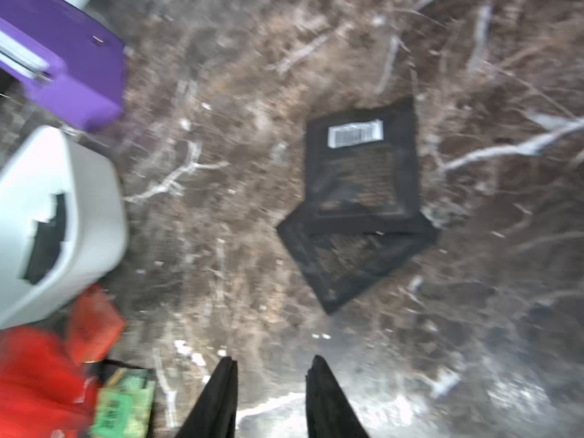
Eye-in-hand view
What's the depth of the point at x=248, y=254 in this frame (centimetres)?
21.3cm.

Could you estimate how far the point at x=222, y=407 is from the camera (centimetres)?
6.6cm.

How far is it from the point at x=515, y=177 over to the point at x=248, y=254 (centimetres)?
18.5cm.

